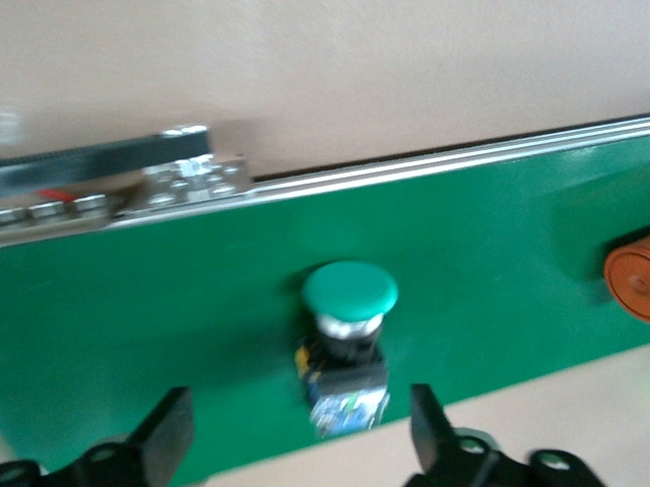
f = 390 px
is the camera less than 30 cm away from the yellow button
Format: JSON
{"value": null}

